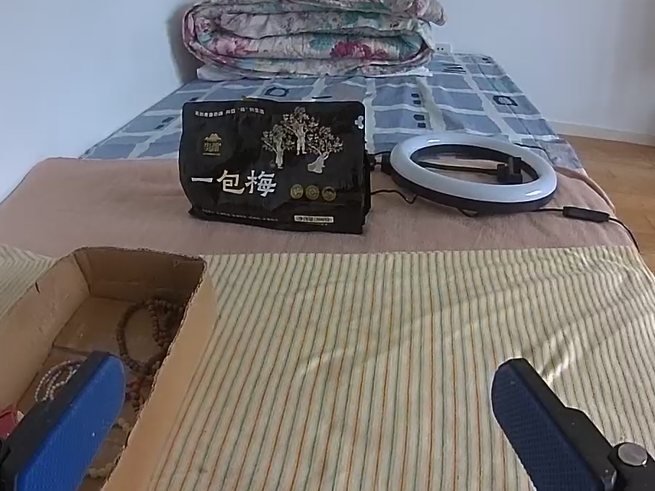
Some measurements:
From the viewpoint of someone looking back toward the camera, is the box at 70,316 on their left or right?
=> right
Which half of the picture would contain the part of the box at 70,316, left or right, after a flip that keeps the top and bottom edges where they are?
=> right
